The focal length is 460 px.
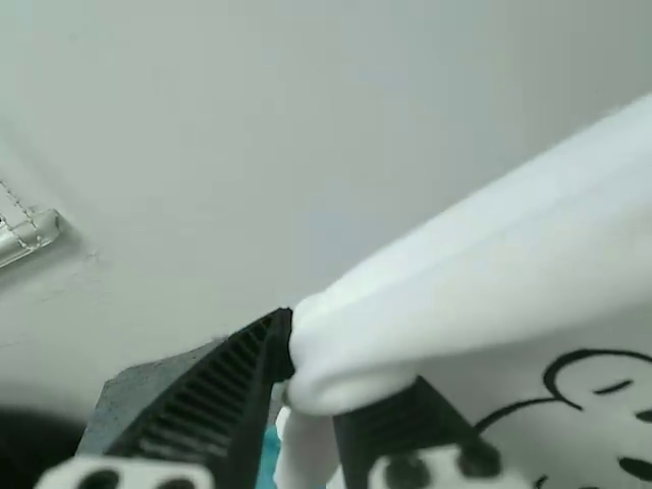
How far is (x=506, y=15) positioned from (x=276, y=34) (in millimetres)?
251

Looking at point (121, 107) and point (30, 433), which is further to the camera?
point (30, 433)

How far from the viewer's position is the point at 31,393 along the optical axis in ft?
2.38

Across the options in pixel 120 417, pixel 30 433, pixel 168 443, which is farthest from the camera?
pixel 30 433

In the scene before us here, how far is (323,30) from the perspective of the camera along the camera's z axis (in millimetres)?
502

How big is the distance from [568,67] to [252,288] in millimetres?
478

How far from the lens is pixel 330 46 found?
0.51m

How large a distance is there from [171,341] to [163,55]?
0.40 meters

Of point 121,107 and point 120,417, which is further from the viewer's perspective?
point 120,417

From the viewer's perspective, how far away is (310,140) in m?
0.55

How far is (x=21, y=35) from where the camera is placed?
49.6 centimetres

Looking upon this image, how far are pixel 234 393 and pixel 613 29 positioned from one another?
1.956 ft

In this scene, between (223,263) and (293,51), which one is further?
(223,263)

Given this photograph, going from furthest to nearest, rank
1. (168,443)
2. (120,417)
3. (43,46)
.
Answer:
(120,417) > (43,46) > (168,443)

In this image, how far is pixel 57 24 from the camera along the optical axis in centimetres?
49.3

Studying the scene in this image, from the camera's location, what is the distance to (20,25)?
0.49m

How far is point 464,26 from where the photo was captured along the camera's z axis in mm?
504

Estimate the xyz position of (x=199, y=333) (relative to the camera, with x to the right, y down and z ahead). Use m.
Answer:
(-0.185, 0.129, 0.680)

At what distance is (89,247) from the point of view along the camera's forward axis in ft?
2.00

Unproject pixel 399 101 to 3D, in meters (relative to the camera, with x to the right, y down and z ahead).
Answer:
(0.088, -0.169, 0.537)

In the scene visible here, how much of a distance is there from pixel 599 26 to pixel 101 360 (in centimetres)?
78.6

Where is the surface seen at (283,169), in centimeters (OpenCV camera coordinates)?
(-5.0, -9.5, 56.9)

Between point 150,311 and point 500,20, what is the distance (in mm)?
578
